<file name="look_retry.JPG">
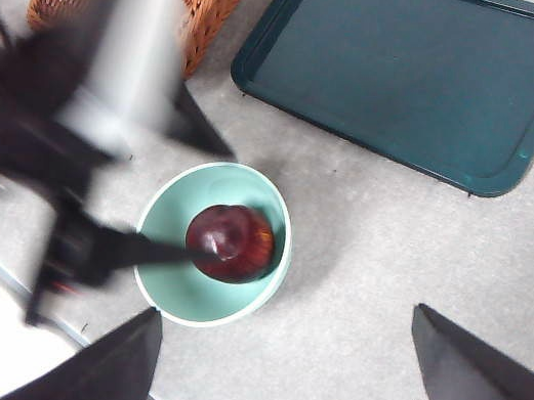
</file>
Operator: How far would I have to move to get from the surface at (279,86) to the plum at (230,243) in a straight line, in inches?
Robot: 6.6 in
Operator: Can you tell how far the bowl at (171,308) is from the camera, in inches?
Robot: 13.4 in
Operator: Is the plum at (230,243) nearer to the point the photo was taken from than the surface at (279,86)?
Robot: Yes
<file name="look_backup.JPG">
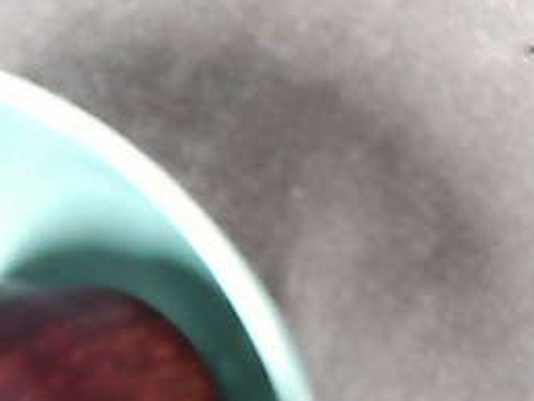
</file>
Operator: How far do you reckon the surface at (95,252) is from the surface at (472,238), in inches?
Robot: 2.4 in
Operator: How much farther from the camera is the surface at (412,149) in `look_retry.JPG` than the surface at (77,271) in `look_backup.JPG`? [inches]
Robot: 7.7 in
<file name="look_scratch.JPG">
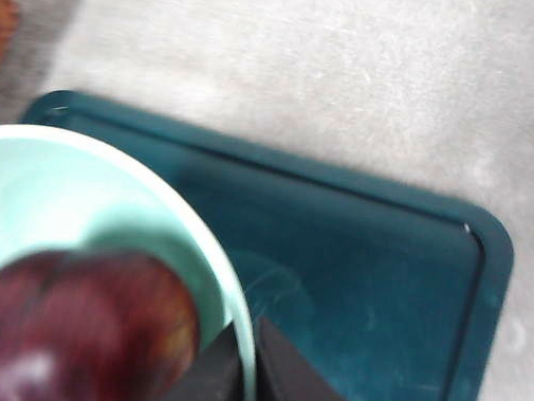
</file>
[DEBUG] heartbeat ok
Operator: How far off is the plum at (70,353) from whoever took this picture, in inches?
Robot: 4.1 in
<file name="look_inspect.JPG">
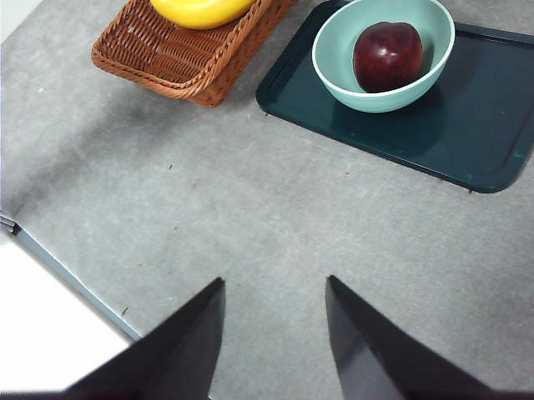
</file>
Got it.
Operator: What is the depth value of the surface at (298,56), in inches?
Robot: 16.9 in
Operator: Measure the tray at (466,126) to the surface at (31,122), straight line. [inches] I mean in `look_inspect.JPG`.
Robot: 21.7 in
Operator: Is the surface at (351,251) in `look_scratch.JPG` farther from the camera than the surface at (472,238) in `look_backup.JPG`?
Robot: Yes
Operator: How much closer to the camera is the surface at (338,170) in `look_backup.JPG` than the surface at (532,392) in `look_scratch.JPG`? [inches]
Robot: 2.3 in
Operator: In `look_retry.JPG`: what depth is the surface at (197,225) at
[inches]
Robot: 13.0 in
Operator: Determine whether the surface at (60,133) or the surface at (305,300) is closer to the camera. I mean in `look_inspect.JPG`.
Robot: The surface at (305,300)
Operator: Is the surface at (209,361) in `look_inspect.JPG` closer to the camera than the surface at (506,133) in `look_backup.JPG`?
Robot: Yes
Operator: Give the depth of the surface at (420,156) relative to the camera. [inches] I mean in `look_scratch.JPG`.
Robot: 9.6 in
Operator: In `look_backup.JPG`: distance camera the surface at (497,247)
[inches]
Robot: 5.8 in
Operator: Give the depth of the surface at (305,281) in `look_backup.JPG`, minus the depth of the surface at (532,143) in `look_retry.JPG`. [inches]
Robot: -6.7 in
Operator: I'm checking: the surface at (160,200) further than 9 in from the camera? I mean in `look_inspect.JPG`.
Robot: Yes
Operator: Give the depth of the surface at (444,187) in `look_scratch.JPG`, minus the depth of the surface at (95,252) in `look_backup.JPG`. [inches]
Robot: 3.2 in
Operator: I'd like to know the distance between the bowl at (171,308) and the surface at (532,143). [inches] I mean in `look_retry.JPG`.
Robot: 11.3 in
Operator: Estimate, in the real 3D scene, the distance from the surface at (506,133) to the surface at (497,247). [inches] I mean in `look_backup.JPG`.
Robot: 0.7 in
